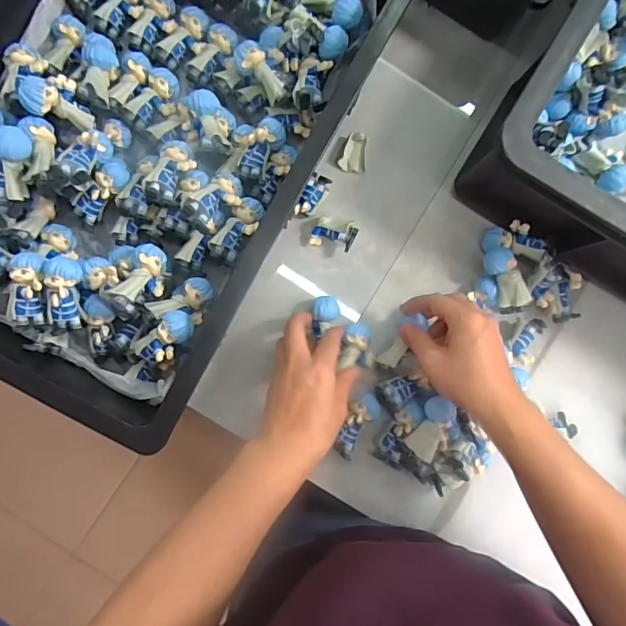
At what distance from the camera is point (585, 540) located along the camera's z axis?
30.7 centimetres

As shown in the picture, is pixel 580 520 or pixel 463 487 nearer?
pixel 580 520

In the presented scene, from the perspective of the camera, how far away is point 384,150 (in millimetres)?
476

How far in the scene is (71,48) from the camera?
1.444 ft

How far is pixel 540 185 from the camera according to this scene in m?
0.36

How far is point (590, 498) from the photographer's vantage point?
12.14 inches

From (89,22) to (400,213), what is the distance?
0.35 metres

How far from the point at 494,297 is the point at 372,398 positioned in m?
0.15

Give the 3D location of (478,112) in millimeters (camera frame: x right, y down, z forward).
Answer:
(167, -202, 480)

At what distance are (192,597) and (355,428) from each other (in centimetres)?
20.2

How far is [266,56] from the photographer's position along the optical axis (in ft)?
1.39

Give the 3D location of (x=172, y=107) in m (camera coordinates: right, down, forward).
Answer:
(-0.131, -0.192, 0.445)

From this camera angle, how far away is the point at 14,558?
50.91 inches

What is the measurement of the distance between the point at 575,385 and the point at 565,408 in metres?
0.03

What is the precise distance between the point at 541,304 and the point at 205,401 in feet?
1.11

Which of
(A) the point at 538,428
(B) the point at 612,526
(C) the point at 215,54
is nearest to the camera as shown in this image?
(B) the point at 612,526

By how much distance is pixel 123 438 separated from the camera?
1.174ft

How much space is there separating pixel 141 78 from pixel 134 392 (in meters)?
0.29

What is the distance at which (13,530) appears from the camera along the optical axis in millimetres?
1319

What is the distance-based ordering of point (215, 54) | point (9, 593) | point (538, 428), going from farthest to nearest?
point (9, 593), point (215, 54), point (538, 428)

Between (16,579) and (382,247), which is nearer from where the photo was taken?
(382,247)

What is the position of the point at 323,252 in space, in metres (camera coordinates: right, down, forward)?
(0.011, -0.060, 0.470)

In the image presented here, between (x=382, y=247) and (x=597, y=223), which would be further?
(x=382, y=247)
